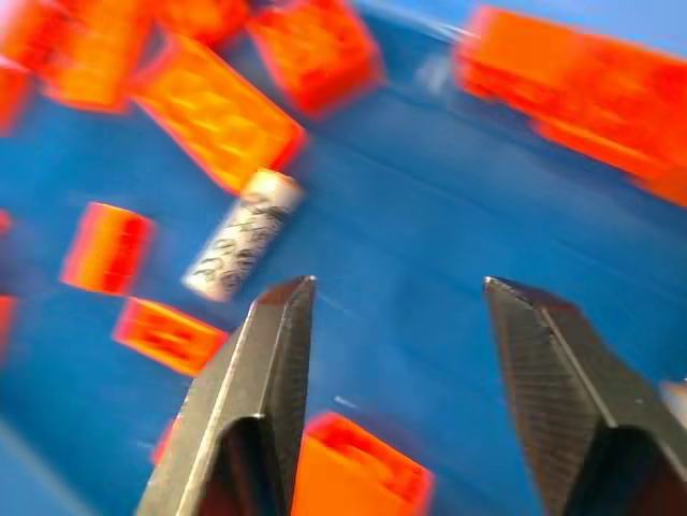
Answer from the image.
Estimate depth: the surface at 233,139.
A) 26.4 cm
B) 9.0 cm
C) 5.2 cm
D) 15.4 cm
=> D)
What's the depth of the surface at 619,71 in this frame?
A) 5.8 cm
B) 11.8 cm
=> B)
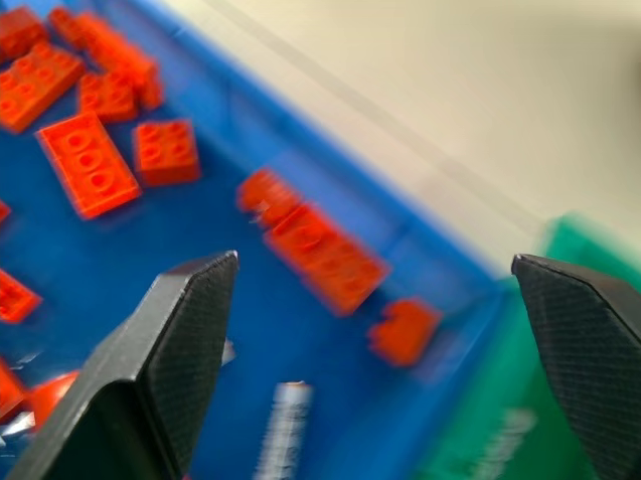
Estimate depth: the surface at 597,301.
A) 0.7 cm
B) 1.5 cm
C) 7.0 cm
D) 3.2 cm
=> C)
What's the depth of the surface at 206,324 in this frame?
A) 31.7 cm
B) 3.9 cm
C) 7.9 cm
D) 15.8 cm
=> C)
